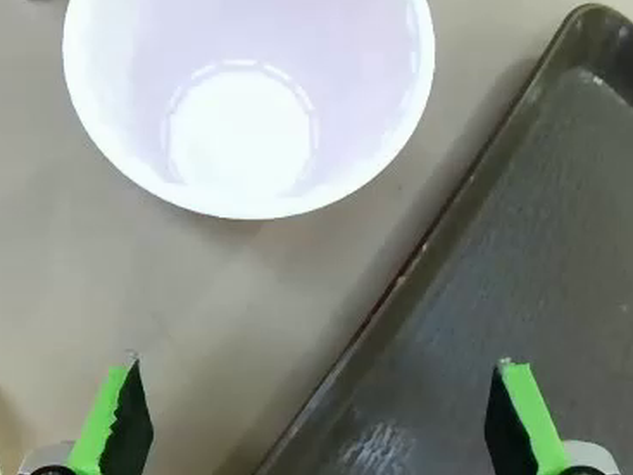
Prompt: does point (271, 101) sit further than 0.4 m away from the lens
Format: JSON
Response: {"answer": false}

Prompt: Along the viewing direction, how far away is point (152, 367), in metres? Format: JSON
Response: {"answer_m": 0.218}

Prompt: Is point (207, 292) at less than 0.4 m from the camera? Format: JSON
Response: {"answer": true}

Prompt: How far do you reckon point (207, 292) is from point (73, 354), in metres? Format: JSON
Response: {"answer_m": 0.056}

